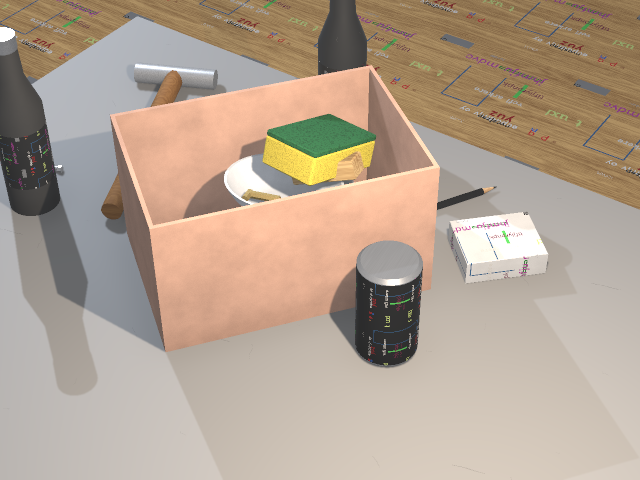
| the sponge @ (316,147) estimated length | 13 cm |
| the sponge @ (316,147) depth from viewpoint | 126 cm |
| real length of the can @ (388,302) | 13 cm |
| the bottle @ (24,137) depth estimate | 136 cm |
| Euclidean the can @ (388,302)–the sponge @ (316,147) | 19 cm |
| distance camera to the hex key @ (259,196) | 129 cm |
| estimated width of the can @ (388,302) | 6 cm |
